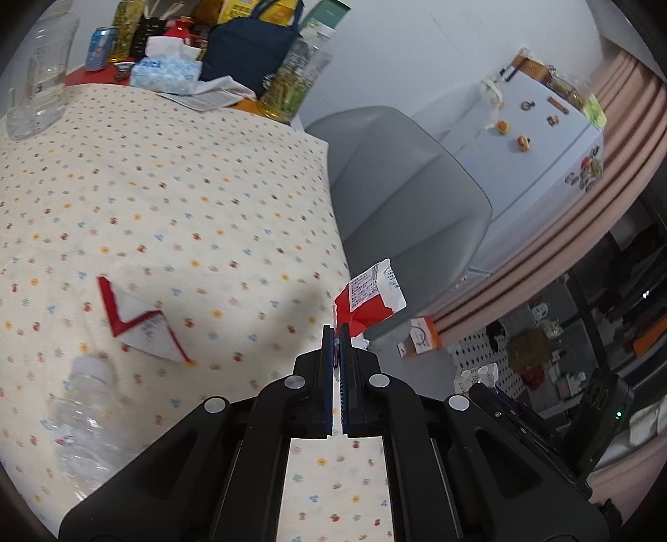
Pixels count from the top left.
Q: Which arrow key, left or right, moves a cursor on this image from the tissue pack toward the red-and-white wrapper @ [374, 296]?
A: Right
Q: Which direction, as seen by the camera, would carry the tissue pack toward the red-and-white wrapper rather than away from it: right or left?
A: Right
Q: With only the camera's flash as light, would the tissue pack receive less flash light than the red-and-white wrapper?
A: Yes
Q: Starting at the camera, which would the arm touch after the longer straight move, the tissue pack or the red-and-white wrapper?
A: The tissue pack
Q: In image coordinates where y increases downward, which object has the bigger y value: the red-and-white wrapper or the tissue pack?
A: The red-and-white wrapper
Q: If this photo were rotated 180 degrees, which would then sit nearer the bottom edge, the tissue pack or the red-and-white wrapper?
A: The tissue pack
